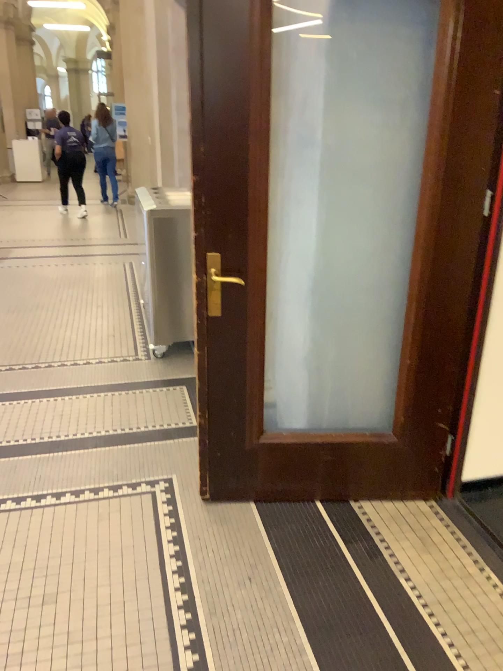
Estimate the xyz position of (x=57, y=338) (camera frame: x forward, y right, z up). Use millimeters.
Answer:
(4188, -1454, -34)

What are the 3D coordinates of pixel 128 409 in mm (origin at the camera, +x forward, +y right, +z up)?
(3191, -706, -428)

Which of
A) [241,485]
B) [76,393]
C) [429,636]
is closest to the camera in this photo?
[429,636]

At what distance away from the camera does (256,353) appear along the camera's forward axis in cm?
214

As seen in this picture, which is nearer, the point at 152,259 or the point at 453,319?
the point at 453,319

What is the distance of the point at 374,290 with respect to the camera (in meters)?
2.31

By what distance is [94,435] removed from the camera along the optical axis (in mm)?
2906

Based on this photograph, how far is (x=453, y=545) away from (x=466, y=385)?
0.62 meters

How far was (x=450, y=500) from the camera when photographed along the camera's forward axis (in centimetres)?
241

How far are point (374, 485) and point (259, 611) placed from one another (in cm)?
78

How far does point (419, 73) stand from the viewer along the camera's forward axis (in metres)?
2.02

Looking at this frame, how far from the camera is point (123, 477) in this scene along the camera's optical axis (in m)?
2.55

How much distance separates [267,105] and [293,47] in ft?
1.82

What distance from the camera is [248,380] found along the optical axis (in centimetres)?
217

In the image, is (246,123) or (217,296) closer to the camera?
(246,123)

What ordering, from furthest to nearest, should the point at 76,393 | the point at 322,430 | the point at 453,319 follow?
the point at 76,393, the point at 322,430, the point at 453,319

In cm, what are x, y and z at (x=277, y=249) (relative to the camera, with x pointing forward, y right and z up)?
(262, 12, 39)

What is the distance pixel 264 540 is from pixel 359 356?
0.85 metres

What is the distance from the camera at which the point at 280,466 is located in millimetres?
2350

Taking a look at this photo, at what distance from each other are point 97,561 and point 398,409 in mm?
1289

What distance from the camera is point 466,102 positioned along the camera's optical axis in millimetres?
1861

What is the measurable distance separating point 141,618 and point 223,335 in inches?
39.2

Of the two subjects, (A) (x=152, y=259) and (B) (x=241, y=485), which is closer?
(B) (x=241, y=485)
